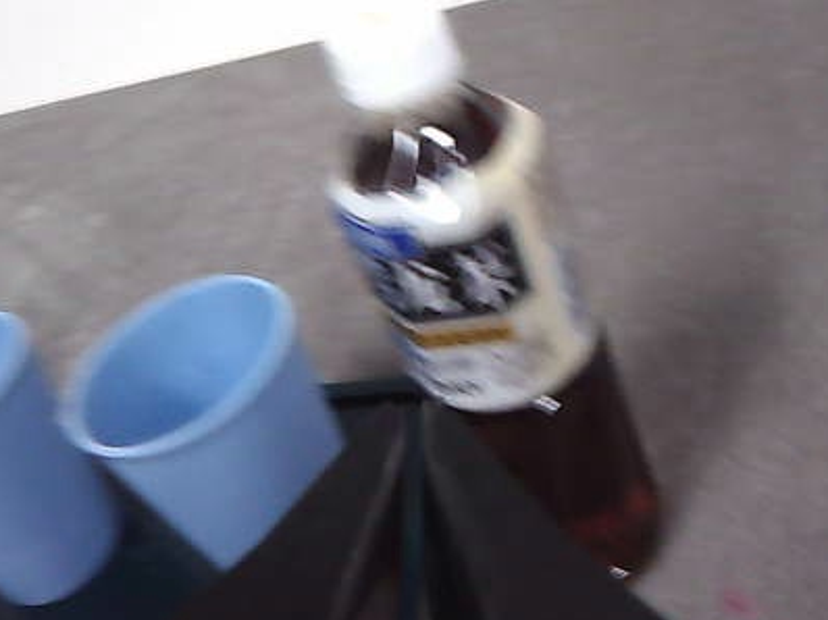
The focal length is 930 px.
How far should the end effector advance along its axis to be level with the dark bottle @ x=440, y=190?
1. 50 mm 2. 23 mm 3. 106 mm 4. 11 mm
3.
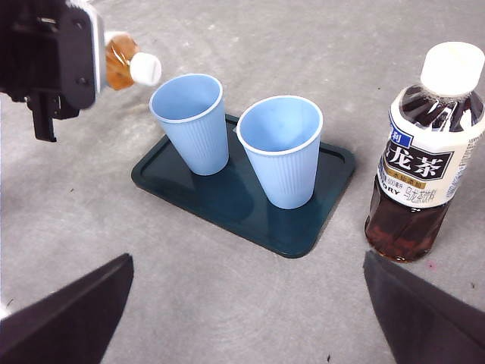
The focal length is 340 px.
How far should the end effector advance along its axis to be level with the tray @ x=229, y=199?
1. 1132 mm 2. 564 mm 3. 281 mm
3.
